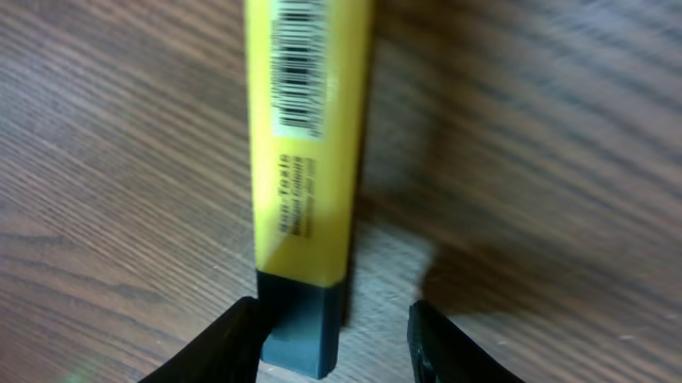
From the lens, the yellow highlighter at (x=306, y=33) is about 68 mm away.
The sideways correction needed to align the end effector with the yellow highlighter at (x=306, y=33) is 6 mm to the left.
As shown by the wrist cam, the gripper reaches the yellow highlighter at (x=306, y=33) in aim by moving up.
